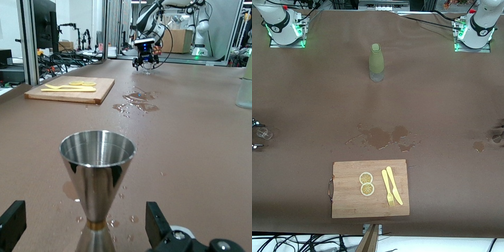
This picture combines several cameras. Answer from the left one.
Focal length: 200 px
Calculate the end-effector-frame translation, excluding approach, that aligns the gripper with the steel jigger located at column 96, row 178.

Right by 0.4 inches and up by 1.5 inches

